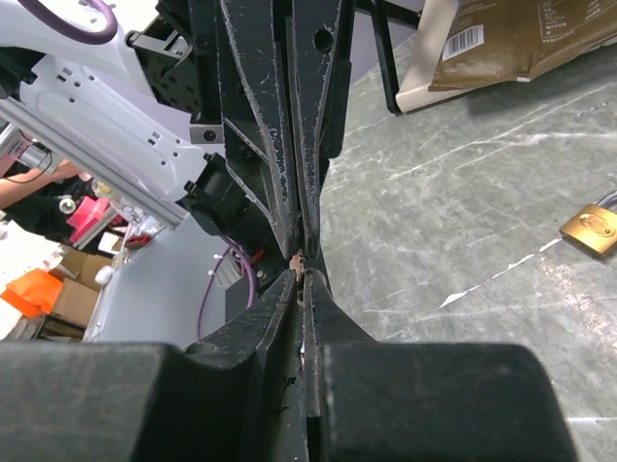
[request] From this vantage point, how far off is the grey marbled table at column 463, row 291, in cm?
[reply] Close to 33.0 cm.
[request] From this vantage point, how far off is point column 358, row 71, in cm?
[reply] Close to 72.1 cm.
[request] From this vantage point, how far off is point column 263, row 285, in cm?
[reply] Close to 51.0 cm.
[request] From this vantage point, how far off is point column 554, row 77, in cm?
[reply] Close to 39.9 cm.
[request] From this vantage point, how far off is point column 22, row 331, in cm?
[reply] Close to 194.3 cm.
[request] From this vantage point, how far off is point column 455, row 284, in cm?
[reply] Close to 33.9 cm.
